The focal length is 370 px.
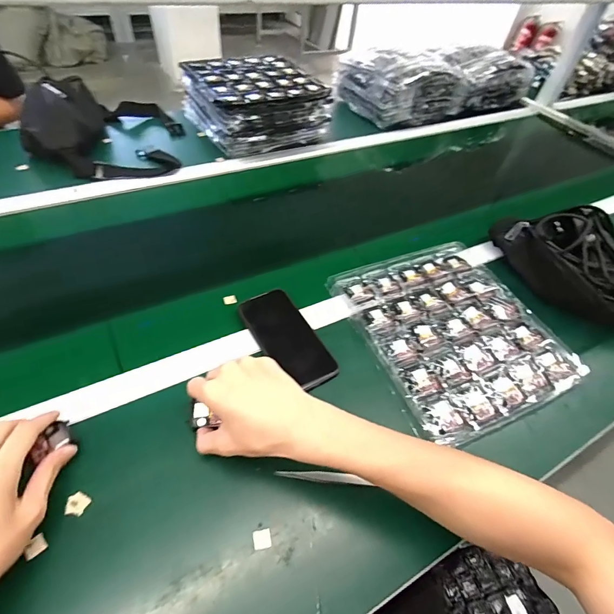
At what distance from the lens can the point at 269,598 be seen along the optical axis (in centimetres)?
33.1

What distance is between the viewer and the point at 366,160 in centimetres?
107.8

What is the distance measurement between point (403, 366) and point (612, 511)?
4.334ft

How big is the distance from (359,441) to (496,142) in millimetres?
1317

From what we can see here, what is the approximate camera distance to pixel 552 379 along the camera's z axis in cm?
49.3

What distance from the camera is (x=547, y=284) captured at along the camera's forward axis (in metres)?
0.588

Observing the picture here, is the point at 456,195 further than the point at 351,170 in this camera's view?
Yes

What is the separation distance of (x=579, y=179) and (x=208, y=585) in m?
1.388

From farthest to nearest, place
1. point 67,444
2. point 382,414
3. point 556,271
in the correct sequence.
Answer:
point 556,271
point 382,414
point 67,444

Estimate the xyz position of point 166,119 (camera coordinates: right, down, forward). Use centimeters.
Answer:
(-34.9, -46.6, 91.4)

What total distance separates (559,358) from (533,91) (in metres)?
1.205

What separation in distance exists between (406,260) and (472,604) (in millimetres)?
906

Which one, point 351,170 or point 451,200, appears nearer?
point 351,170

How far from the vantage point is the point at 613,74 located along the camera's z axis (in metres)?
1.342

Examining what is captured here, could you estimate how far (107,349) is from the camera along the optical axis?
2.434ft

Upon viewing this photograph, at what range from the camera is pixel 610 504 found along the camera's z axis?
122.5 centimetres

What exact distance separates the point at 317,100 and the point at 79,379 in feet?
2.516

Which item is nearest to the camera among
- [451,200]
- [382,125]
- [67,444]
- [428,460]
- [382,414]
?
[428,460]

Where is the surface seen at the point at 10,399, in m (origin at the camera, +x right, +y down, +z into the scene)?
(-0.485, 0.151, 0.601)

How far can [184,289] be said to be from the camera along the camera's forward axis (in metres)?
0.895

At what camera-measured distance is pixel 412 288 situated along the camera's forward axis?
57.7 centimetres

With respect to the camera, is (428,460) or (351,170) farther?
(351,170)

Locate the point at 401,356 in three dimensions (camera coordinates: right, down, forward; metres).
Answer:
(0.127, 0.067, 0.496)
